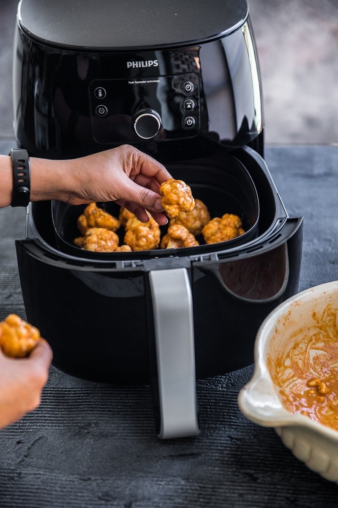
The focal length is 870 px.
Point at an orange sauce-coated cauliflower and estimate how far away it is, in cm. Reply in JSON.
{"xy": [222, 228], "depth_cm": 94.1}
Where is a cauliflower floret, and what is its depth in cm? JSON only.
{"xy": [98, 240], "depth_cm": 93.2}
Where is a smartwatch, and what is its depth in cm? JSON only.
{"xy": [20, 177], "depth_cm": 87.2}
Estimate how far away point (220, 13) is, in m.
0.939
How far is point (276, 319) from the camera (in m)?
0.802
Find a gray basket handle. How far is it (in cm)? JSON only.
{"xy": [175, 352], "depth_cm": 76.6}
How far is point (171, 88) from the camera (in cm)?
90.8
